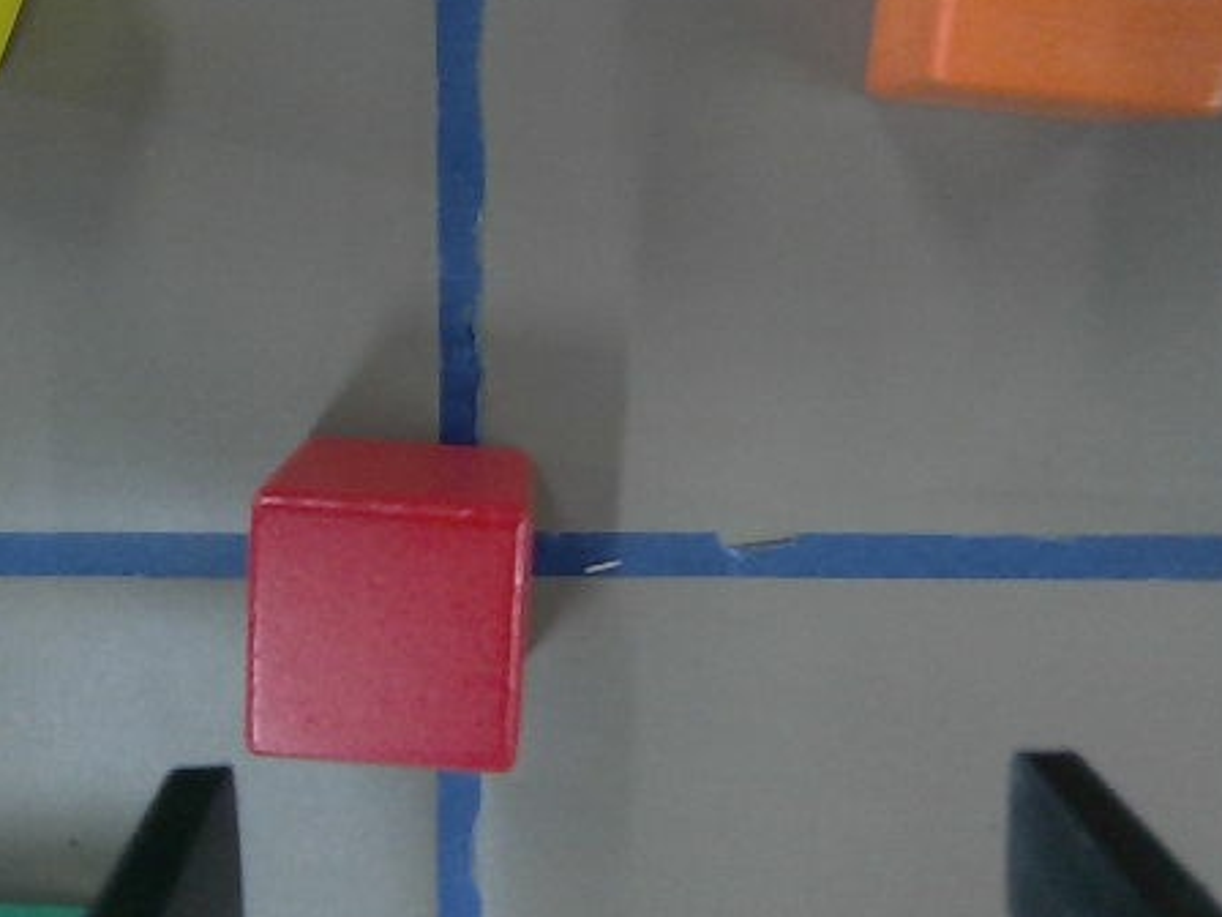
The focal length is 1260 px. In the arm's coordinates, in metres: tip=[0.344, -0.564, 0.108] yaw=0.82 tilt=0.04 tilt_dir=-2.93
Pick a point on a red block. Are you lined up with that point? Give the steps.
Red block: pixel (391, 549)
Spot straight below the gripper: (599, 569)
Error right in the image ~ -0.036 m
Error up in the image ~ 0.017 m
Image right, in the arm's axes = (cos(yaw), sin(yaw)) = (cos(0.82), sin(0.82)) = (0.682, 0.731)
Image up, in the arm's axes = (-sin(yaw), cos(yaw)) = (-0.731, 0.682)
Move = error right * image right + error up * image up = -0.036 * (0.682, 0.731) + 0.017 * (-0.731, 0.682) = (-0.037, -0.015) m
Target = tip + move = (0.344, -0.564) + (-0.037, -0.015) = (0.307, -0.579) m
Length of the move = sqrt((-0.037)**2 + (-0.015)**2) = 0.040 m
Lined up (within 0.02 m)? 0.040 >= 0.02, so no
